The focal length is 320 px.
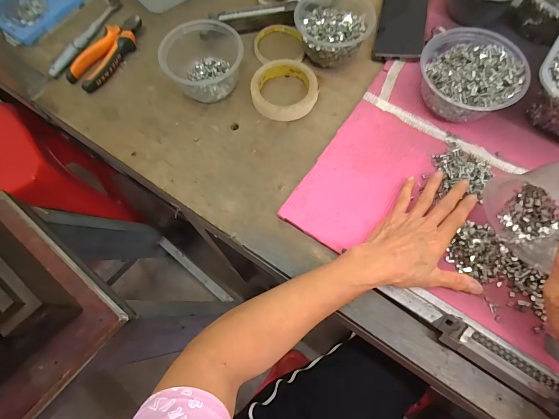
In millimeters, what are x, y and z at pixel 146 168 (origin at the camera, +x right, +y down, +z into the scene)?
(-185, -57, 449)

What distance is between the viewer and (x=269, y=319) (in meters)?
0.321

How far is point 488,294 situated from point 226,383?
0.313m

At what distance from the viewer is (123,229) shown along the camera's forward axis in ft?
2.572

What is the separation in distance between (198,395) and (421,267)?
261mm

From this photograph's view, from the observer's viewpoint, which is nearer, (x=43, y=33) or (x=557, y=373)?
(x=557, y=373)

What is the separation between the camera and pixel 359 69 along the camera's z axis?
50.9 centimetres

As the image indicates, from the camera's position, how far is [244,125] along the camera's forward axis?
0.477m

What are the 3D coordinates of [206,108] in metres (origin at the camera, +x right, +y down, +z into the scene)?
(-0.110, -0.151, 0.489)

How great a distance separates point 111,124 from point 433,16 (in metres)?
0.530

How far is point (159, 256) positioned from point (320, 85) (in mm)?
779

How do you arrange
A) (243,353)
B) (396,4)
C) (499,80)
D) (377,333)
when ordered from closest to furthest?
(243,353) → (377,333) → (499,80) → (396,4)

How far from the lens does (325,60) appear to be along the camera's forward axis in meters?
0.489

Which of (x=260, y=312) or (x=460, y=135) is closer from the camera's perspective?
(x=260, y=312)

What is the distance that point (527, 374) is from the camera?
1.076 ft

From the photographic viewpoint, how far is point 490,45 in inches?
17.41

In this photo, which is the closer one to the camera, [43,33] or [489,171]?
[489,171]

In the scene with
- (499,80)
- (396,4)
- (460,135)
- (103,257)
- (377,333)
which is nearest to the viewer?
(377,333)

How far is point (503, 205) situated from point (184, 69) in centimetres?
46.9

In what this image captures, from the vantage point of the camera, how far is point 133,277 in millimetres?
1063

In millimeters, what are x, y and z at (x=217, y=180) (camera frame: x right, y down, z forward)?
(-86, -40, 446)

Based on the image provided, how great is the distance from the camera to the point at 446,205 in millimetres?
388

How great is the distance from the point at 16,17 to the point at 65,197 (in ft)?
1.314
